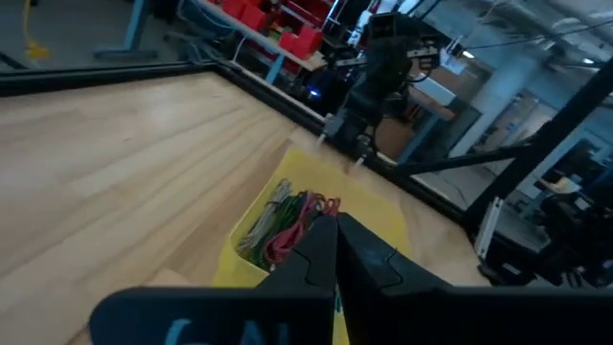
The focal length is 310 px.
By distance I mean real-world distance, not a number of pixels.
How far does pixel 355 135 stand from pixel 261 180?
1.165 feet

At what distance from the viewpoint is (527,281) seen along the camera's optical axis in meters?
0.783

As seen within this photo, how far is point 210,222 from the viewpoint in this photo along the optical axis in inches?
13.27

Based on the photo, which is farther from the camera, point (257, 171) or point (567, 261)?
point (567, 261)

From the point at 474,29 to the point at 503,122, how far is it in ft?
4.076

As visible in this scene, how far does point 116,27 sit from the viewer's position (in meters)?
2.965

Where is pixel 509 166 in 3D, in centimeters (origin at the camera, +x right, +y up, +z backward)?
(46.0, 2.1, -70.6)

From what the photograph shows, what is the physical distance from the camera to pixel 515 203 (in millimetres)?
4080

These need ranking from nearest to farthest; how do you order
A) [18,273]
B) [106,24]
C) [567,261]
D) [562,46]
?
1. [18,273]
2. [567,261]
3. [106,24]
4. [562,46]

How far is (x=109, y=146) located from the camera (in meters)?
0.351

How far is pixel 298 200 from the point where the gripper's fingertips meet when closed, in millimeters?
325

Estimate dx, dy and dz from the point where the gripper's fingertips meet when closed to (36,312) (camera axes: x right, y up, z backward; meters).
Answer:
(-0.184, -0.069, -0.087)

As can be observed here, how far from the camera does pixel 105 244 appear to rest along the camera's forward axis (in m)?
0.255

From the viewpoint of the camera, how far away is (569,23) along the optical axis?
3571mm

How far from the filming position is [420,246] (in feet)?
1.821

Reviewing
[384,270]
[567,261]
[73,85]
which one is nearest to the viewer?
[384,270]

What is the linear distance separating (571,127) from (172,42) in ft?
12.369

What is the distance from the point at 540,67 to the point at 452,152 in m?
1.677

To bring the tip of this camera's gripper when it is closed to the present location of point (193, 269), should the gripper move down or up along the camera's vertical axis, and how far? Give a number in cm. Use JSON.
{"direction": "down", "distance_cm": 6.6}

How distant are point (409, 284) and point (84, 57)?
2.817 m

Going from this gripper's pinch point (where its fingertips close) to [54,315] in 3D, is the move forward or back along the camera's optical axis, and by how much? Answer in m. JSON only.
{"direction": "forward", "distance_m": 0.090}

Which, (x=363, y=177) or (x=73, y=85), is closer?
(x=73, y=85)

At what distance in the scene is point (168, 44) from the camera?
10.874 ft

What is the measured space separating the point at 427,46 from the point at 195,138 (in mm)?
424

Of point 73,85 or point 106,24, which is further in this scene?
point 106,24

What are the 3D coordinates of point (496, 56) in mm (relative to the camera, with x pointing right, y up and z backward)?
(2372, 1508, -3873)

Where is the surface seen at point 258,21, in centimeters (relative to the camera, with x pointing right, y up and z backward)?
(-34.9, 106.3, -213.0)
